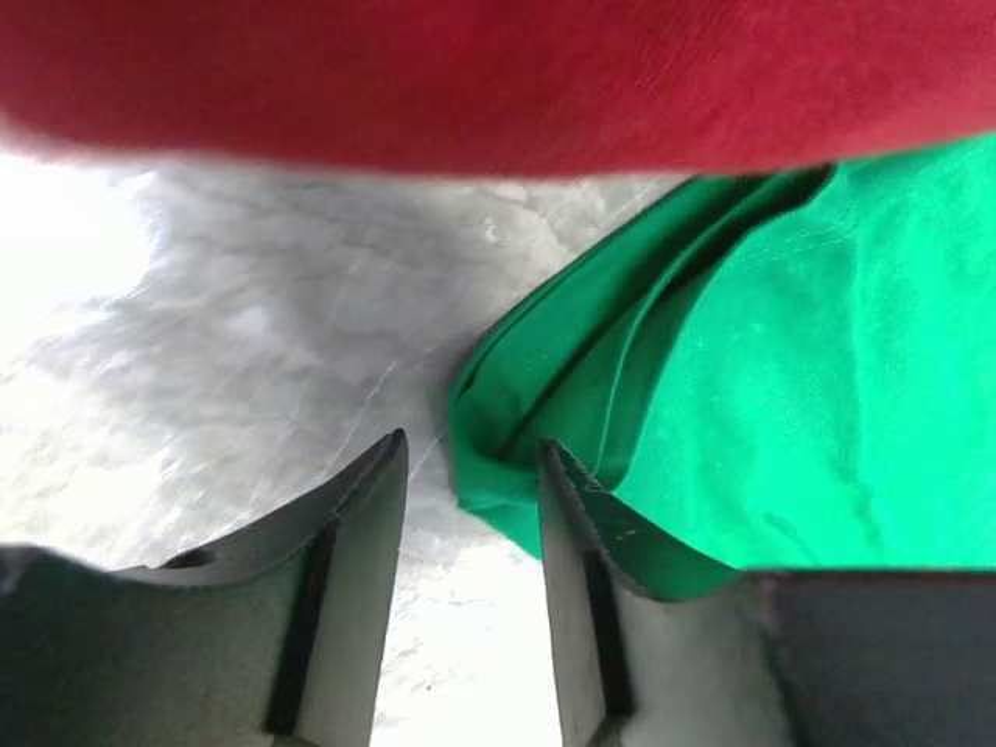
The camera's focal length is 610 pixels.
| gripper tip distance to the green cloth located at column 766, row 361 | 4 inches |
